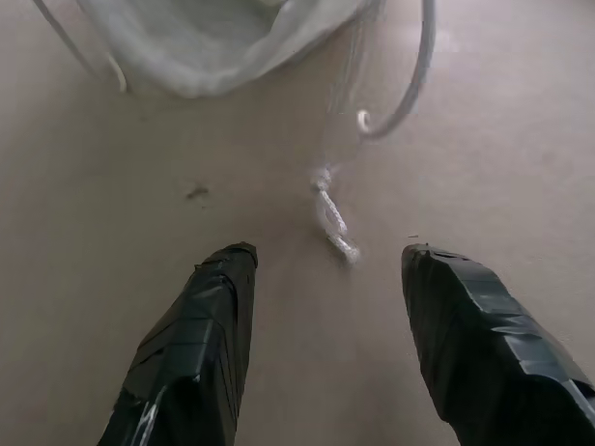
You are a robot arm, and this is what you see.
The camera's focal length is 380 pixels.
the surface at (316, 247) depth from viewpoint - 11.9 cm
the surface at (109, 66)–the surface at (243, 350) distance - 15.9 cm
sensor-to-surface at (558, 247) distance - 11.5 cm
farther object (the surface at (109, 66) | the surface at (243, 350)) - the surface at (109, 66)
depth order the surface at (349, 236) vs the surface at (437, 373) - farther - the surface at (349, 236)
